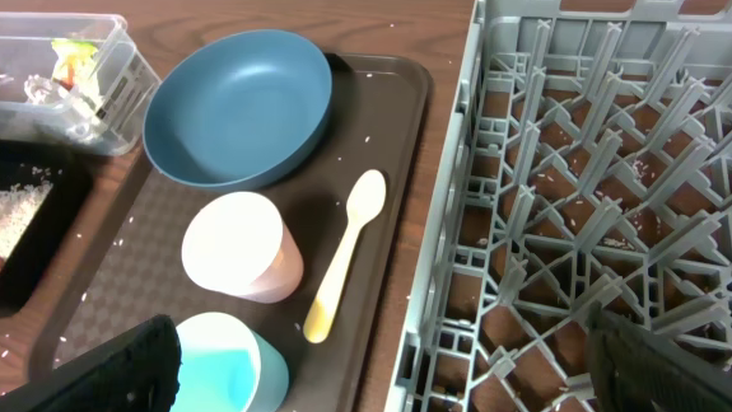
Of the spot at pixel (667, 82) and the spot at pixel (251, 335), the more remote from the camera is the spot at pixel (667, 82).
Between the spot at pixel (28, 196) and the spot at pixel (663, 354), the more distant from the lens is the spot at pixel (28, 196).
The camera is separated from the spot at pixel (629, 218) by 32.9 centimetres.
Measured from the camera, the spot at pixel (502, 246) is 33.9 centimetres away.
